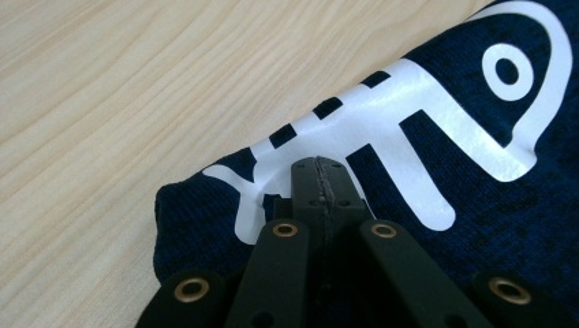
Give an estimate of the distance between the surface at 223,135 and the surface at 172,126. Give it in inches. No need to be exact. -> 1 inch
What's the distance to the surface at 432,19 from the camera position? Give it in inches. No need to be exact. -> 7 inches
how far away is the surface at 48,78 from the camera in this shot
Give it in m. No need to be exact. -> 0.15 meters
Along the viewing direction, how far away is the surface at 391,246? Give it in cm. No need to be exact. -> 7 centimeters
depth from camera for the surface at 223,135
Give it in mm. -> 139 millimeters
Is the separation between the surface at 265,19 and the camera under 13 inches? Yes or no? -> yes
